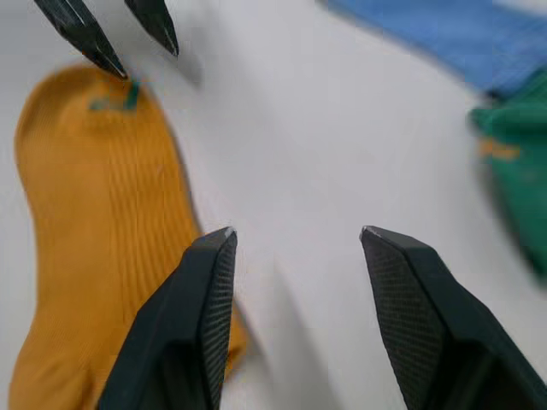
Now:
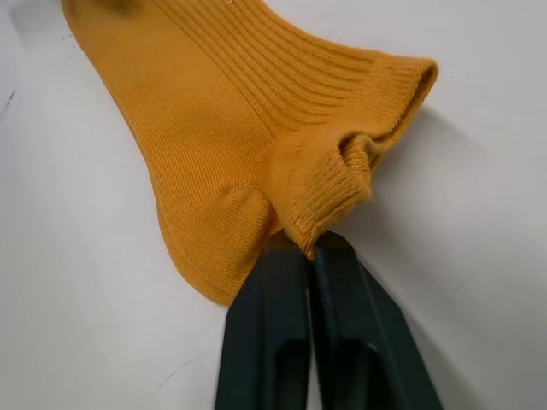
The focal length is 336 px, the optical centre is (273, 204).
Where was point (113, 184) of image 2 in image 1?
[12, 319]
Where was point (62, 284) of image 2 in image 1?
out of view
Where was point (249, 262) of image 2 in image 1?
out of view
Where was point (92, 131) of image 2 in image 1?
[15, 255]
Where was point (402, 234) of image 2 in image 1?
out of view
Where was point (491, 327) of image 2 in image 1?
out of view
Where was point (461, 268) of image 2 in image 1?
out of view
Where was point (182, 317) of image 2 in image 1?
out of view
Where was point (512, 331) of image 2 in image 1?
out of view
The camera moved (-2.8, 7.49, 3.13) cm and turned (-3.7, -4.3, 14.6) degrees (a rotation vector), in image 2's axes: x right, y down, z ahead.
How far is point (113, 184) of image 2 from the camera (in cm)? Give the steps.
Match in image 1: (12, 319)
Lens distortion: small
With the camera's turn undone = (12, 319) rotated by (3.7, 4.3, -14.6) degrees = (87, 345)
Disparity in y = 345 - 184 = 161 px
Pixels from centre = 345 - 204 = 141 px
Depth = (focal length * move down - pixels from centre * move ahead) / disparity = (336 * 7.49 - 141 * 3.13) / 161 = (2516.64 - 441.33) / 161 = 2075.31 / 161 = 12.9 cm
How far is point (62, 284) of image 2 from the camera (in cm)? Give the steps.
Match in image 1: out of view, so can't triangulate
Depth by eye ≈ 11.5 cm
